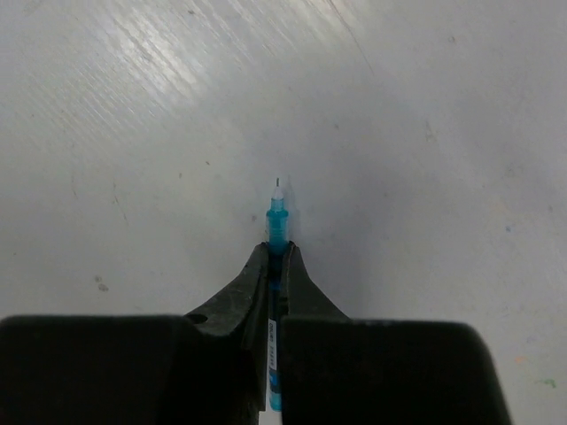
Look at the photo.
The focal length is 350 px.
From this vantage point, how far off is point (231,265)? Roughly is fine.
It's about 0.16 m away.
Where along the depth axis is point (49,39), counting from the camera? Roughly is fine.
Looks like 0.13 m.
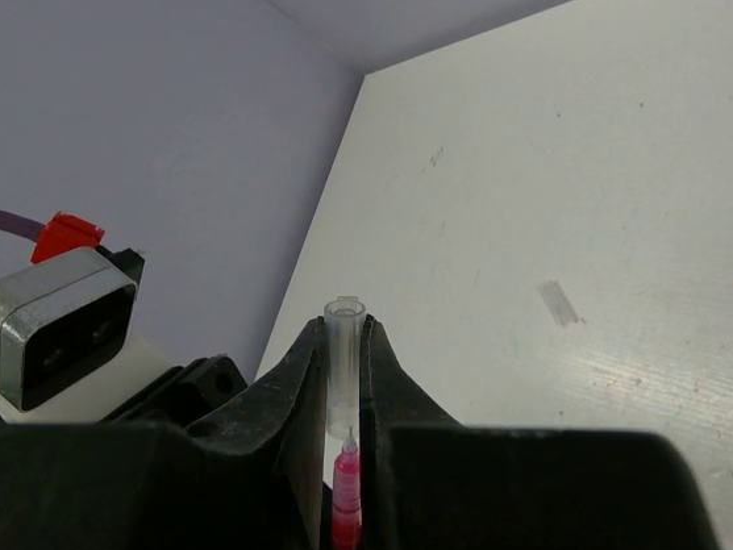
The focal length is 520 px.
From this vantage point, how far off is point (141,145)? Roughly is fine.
It's about 0.69 m away.
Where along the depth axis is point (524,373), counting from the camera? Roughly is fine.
Looks like 0.44 m.
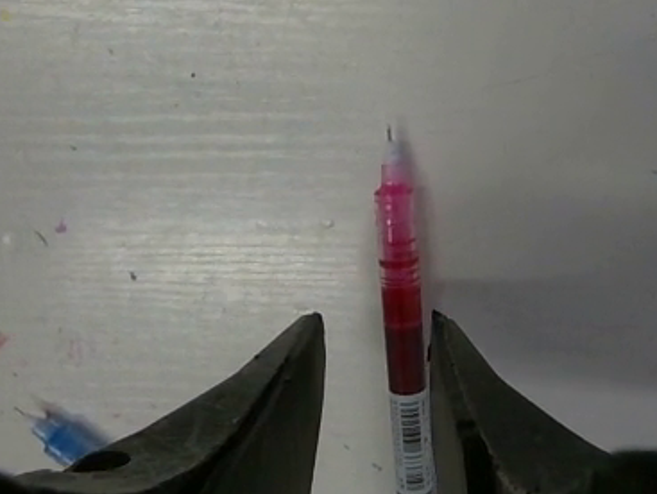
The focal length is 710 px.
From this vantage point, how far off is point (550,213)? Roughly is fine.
It's about 0.16 m away.
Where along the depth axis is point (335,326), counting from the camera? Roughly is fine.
Looks like 0.18 m.
